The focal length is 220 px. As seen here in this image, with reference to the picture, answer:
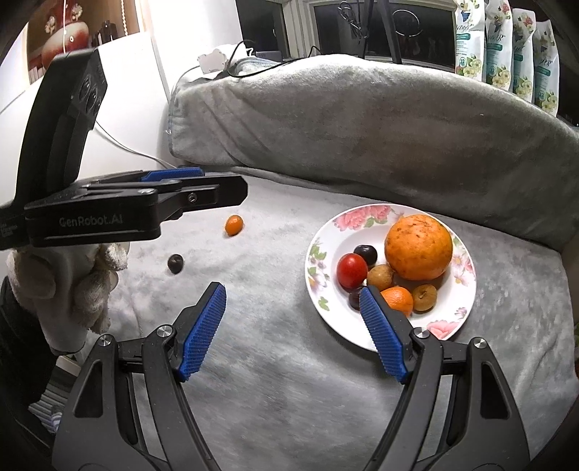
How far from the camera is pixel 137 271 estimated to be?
10.74 inches

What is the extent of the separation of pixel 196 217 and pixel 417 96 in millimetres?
366

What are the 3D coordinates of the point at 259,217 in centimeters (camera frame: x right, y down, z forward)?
(-4.6, -1.7, 32.4)

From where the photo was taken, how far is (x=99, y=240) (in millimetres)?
70

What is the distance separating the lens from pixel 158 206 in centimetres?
7.7

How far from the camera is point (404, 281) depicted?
0.204m

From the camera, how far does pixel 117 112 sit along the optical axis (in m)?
0.312

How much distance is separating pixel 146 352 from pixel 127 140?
0.488 m

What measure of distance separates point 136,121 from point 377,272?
531 millimetres

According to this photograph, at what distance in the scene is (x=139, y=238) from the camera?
0.075 m

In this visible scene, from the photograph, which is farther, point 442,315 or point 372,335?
point 442,315

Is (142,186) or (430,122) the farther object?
(430,122)

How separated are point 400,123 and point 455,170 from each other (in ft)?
0.308

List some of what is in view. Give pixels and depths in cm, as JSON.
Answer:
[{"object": "red tomato", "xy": [351, 269], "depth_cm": 20.1}, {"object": "small tangerine", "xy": [398, 299], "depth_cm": 16.2}, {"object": "dark fruit", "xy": [175, 263], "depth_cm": 26.4}, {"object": "floral plate", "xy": [318, 254], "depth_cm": 22.4}, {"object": "kumquat", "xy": [234, 224], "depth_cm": 30.0}, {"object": "dark plum", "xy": [366, 254], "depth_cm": 21.9}]

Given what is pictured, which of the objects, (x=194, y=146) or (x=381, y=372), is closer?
(x=381, y=372)

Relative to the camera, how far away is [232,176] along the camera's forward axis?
0.127 meters

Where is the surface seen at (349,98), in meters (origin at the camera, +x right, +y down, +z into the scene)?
(0.071, -0.158, 0.231)

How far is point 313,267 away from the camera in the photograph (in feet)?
0.693
